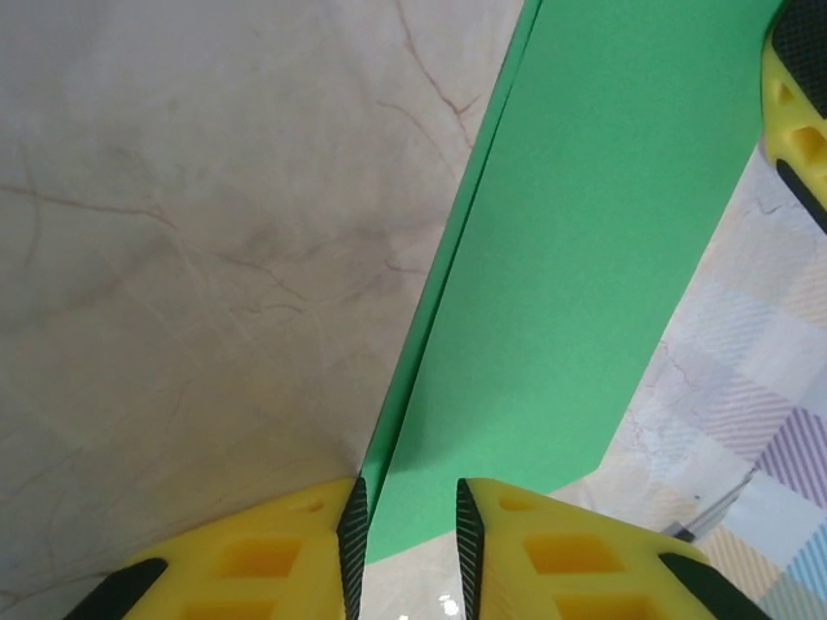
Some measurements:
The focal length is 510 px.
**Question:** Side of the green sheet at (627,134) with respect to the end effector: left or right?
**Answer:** right

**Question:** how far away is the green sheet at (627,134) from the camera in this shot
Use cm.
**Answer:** 9.1 cm

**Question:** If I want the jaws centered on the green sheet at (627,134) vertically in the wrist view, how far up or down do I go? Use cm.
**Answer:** up by 6.1 cm

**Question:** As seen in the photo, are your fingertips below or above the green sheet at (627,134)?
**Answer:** below

